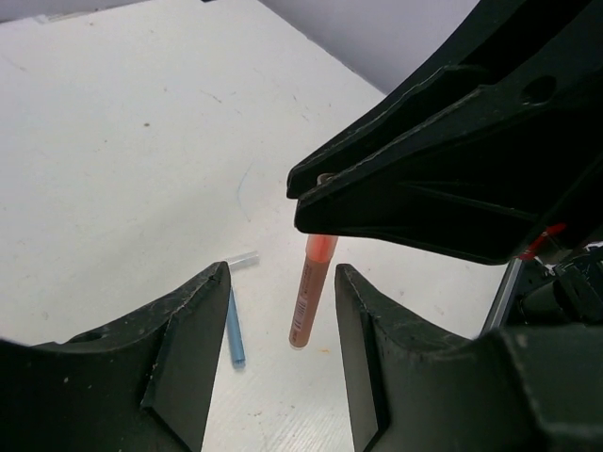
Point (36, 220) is 0 mm above the work surface.
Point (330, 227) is 256 mm above the work surface.
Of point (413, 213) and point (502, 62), point (413, 213) is lower.
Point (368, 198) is 271 mm above the work surface.
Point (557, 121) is 315 mm above the work surface.
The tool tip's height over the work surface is 226 mm.
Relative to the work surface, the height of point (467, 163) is 294 mm.
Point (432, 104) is 294 mm above the work surface.
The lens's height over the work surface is 356 mm.
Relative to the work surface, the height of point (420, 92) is 296 mm.
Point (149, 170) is 0 mm above the work surface.
